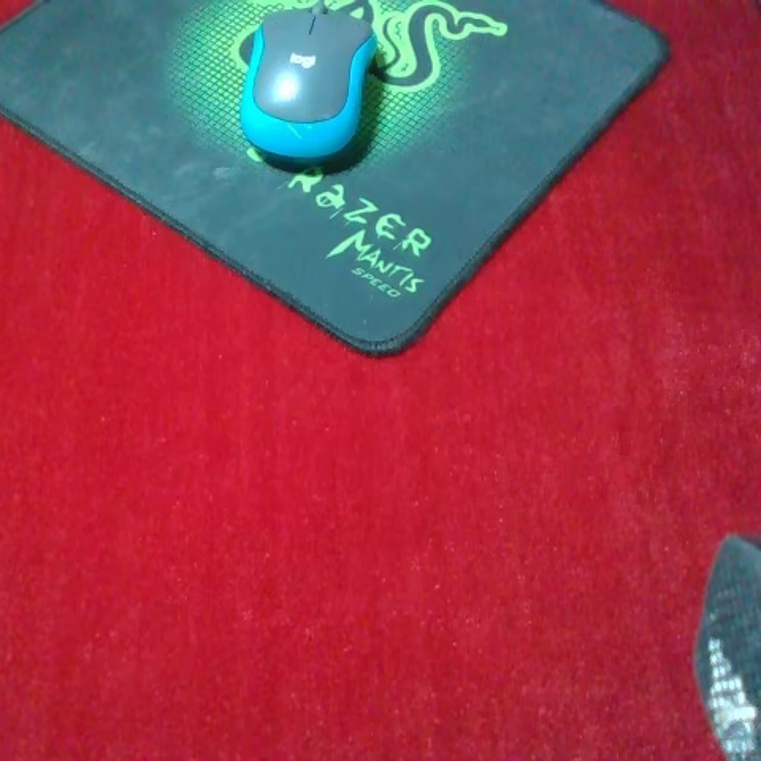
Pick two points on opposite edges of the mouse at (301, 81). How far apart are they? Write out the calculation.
Actual size ≈ 5.4 cm
Opposite edges: (246, 70), (362, 95)
Size in pixels = √((362 − 246)² + (95 − 70)²) = 119 px
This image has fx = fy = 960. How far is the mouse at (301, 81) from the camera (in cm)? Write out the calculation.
Distance from the camera = focal length × actual size / size in pixels = 960 × 5.4 / 119 = 43.6 cm
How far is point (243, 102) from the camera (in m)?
0.439
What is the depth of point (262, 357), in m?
0.397
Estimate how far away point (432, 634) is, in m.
0.341
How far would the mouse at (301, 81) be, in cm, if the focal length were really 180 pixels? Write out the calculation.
Distance from the camera = focal length × actual size / size in pixels = 180 × 5.4 / 119 = 8.2 cm
